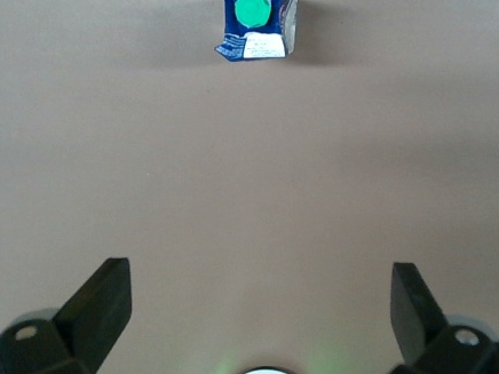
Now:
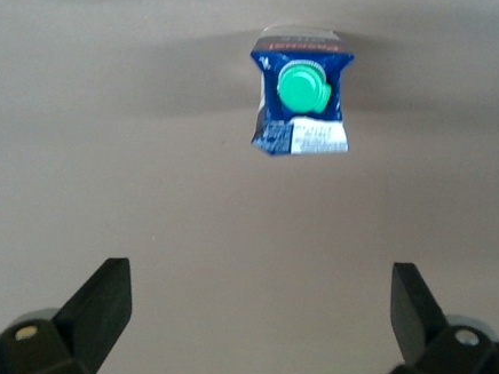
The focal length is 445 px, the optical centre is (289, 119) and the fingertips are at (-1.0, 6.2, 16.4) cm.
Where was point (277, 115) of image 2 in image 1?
[234, 30]
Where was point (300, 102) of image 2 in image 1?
[249, 19]
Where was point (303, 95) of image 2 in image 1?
[252, 14]
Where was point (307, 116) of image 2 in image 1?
[255, 31]
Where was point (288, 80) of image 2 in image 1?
[242, 4]
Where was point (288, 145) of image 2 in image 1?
[242, 52]
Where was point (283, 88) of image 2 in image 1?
[238, 10]
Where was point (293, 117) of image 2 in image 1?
[246, 32]
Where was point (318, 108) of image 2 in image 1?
[262, 22]
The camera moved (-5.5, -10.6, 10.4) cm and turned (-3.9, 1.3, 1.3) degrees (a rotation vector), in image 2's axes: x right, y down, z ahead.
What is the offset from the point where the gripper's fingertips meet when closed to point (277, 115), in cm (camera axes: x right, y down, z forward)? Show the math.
In image 1: (234, 30)
Lens distortion: small
With the camera's turn undone = (234, 30) rotated by (3.9, -1.3, -1.3) degrees = (220, -1)
Shift in y = -1 - 115 = -116 px
Pixels from centre = -1 - 119 = -120 px
Depth = (focal length * move down - pixels from centre * move ahead) / shift = (445 * (-10.6) - (-120) * 10.4) / (-116) = (-4717 - (-1248)) / (-116) = -3469 / (-116) = 29.9 cm
Right of the camera = (x - centre x) * depth / focal length = (277 - 289) * 29.9 / 445 = -0.8 cm
Down from the camera = (y - centre y) * depth / focal length = (115 - 119) * 29.9 / 445 = -0.3 cm
From the fingertips = (right, down, depth) - fingertips = (-0.8, -0.3, 29.9) - (-1.0, 6.2, 16.4) = (0.2, -6.5, 13.5) cm
Between the fingers? no
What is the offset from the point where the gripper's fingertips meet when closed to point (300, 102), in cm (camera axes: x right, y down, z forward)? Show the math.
In image 1: (249, 19)
Lens distortion: small
With the camera's turn undone = (249, 19) rotated by (3.9, -1.3, -1.3) degrees = (235, -13)
Shift in y = -13 - 102 = -115 px
Pixels from centre = -13 - 119 = -132 px
Depth = (focal length * move down - pixels from centre * move ahead) / shift = (445 * (-10.6) - (-132) * 10.4) / (-115) = (-4717 - (-1372.8)) / (-115) = -3344.2 / (-115) = 29.1 cm
Right of the camera = (x - centre x) * depth / focal length = (300 - 289) * 29.1 / 445 = 0.7 cm
Down from the camera = (y - centre y) * depth / focal length = (102 - 119) * 29.1 / 445 = -1.1 cm
From the fingertips = (right, down, depth) - fingertips = (0.7, -1.1, 29.1) - (-1.0, 6.2, 16.4) = (1.7, -7.3, 12.7) cm
Between the fingers? no
